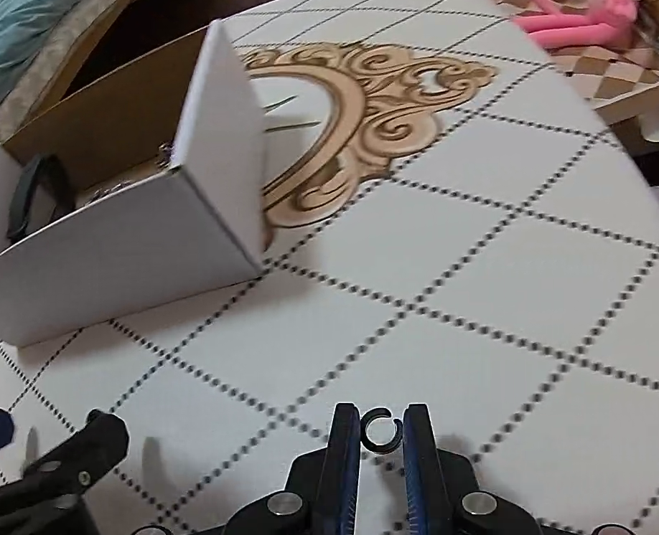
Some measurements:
Which of these two is further from the camera: the surface at (567, 261), the surface at (443, 177)? Reply in plain English. -> Between the surface at (443, 177) and the surface at (567, 261), the one that lies farther from the camera is the surface at (443, 177).
the depth at the surface at (634, 438)? Reply in plain English. -> Seen from the camera, the surface at (634, 438) lies at a depth of 113 millimetres.
Looking from the camera, how much further away is the surface at (643, 39) than the surface at (599, 520)? Reply in plain English. -> Subtracting the depth of the surface at (599, 520) from that of the surface at (643, 39) gives 422 millimetres.
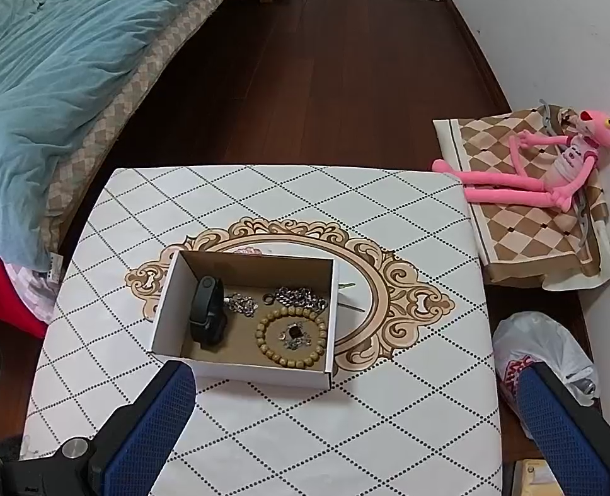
Which of these two is further from the camera: the surface at (75, 154), the surface at (476, 98)? Reply in plain English. -> Between the surface at (476, 98) and the surface at (75, 154), the one that lies farther from the camera is the surface at (476, 98).
the depth at the surface at (174, 247)? Reply in plain English. -> Seen from the camera, the surface at (174, 247) lies at a depth of 507 millimetres.
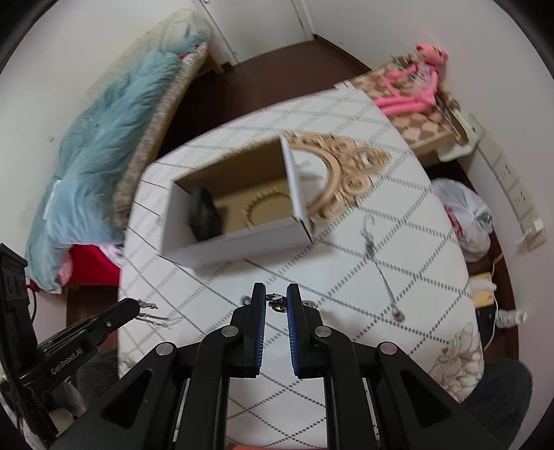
Which of these two is further from the camera: the surface at (225, 344), the surface at (364, 204)? Reply in plain English. -> Between the surface at (364, 204) and the surface at (225, 344), the one that lies farther from the camera is the surface at (364, 204).
the depth at the surface at (232, 272)? Reply in plain English. -> Seen from the camera, the surface at (232, 272) lies at a depth of 273 millimetres.
